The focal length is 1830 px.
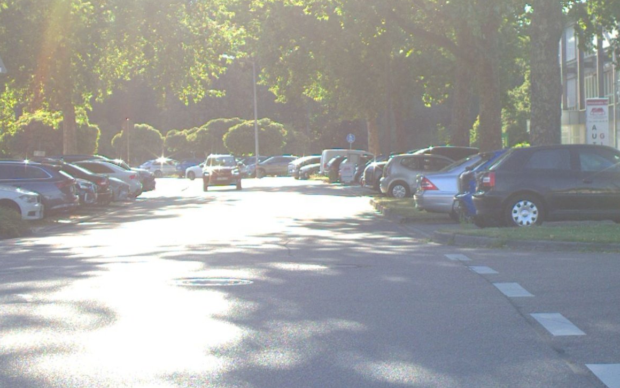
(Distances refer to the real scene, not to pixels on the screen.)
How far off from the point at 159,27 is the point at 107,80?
3373 mm

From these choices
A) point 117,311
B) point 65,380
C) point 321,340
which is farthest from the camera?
point 117,311

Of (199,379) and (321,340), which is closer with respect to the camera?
(199,379)

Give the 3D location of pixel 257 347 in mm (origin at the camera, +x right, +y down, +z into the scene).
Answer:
(-378, 1100, 13295)

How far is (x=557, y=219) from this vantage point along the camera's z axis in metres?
29.3

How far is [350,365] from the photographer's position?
12.4m

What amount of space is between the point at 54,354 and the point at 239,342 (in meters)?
1.42

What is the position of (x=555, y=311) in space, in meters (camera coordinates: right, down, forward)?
(2.13, 1.02, 15.92)

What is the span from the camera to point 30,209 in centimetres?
4171

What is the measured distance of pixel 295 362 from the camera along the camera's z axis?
493 inches

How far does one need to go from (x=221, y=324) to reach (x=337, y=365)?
252cm

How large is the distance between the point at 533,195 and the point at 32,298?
13.5 metres

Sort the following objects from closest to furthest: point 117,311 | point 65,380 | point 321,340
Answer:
point 65,380 < point 321,340 < point 117,311

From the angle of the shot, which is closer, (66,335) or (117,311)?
(66,335)

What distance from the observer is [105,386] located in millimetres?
11399

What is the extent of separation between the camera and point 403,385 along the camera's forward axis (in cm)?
1159

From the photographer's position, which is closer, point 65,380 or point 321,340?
point 65,380

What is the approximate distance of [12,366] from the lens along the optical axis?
12.4m

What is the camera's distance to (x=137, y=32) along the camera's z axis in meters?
78.8

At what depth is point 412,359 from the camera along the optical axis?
41.9ft

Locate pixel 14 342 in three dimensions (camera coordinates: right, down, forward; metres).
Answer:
(-2.19, 1.09, 13.56)

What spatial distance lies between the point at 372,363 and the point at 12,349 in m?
2.65

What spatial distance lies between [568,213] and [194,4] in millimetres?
51951
